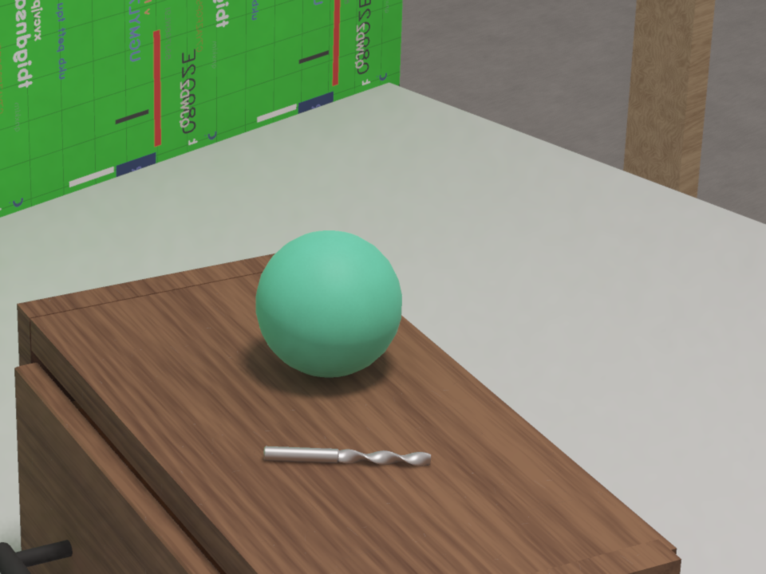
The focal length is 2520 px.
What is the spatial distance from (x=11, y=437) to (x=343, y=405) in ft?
1.177

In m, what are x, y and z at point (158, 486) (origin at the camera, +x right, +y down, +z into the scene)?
(-0.096, 0.086, 1.081)

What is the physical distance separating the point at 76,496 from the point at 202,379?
3.07 inches

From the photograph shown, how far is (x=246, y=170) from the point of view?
5.848 feet

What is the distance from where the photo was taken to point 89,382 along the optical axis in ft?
3.735

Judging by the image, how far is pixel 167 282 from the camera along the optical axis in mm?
1233

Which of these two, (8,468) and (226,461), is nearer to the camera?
(226,461)

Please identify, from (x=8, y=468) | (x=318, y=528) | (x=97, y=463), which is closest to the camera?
(x=318, y=528)

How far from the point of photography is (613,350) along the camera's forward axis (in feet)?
5.076

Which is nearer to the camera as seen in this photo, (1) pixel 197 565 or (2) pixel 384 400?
(1) pixel 197 565

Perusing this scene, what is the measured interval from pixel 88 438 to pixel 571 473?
0.720ft

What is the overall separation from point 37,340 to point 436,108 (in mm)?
757

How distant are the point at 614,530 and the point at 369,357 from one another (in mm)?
154

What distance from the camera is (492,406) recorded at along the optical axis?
113.0 cm

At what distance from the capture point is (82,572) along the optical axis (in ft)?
3.791

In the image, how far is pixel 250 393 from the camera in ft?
3.718

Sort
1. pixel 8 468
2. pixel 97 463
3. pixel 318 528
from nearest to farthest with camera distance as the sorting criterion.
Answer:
pixel 318 528 → pixel 97 463 → pixel 8 468

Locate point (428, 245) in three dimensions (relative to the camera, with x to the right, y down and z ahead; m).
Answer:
(0.031, -0.028, 1.678)

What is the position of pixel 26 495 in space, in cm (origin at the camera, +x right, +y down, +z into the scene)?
(-17.1, 10.0, 121.0)

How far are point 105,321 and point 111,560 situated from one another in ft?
0.429

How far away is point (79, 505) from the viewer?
1.142m

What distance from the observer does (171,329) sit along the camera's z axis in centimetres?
118.8
